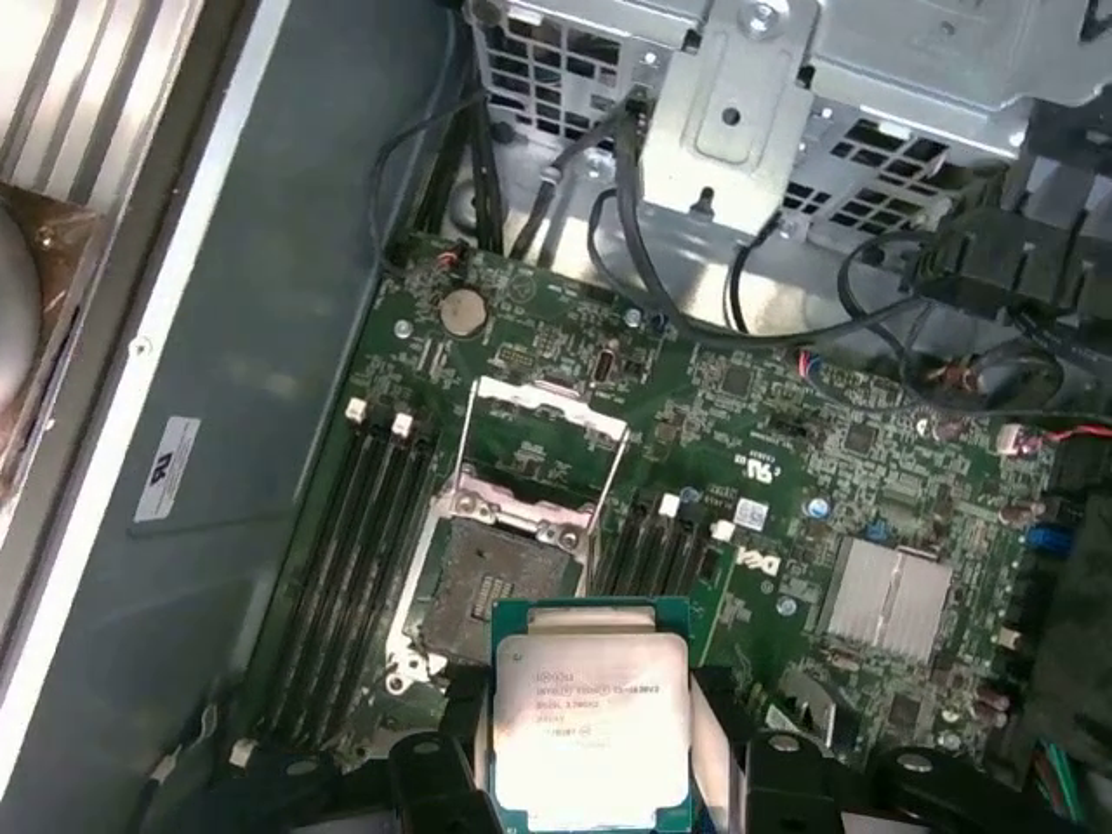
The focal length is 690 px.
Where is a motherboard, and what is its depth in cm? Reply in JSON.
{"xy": [530, 442], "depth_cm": 30.0}
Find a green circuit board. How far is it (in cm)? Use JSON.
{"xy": [732, 435], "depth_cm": 30.0}
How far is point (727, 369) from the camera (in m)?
0.302
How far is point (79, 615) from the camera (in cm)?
17.0
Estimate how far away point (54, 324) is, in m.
0.319
